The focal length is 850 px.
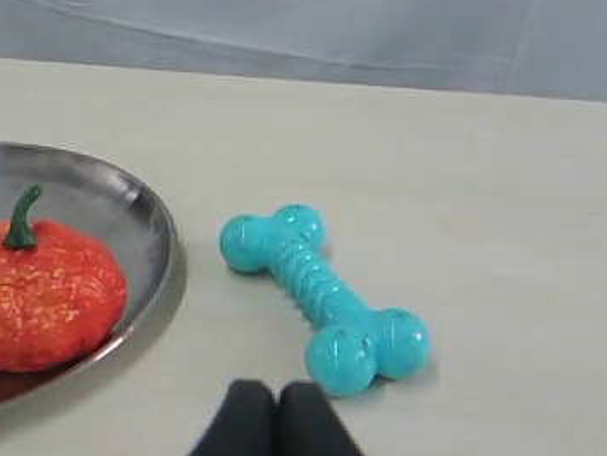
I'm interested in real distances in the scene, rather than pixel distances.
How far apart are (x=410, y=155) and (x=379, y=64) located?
0.45 metres

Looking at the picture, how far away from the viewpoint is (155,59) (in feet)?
3.31

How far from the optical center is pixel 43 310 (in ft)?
1.17

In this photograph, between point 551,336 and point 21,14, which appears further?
point 21,14

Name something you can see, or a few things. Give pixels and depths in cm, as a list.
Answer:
- bone (322, 298): 40.5 cm
- plate (147, 221): 47.3 cm

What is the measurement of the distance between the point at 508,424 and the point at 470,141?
27.6 cm

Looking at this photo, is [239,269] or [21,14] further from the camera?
[21,14]

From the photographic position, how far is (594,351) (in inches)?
16.40

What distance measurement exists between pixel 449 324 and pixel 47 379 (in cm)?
19.7

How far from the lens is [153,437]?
357mm

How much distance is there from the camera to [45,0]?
958 millimetres

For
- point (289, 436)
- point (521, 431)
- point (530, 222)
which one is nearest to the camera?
point (289, 436)

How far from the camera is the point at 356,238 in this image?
49.4cm

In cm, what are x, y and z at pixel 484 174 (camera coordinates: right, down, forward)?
(11.8, -3.5, 56.5)

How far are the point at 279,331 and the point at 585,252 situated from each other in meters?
0.19

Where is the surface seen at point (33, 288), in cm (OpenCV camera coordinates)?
(-11.6, 2.6, 35.8)

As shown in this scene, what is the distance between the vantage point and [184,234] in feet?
1.61

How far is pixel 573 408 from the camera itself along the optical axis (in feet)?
1.26
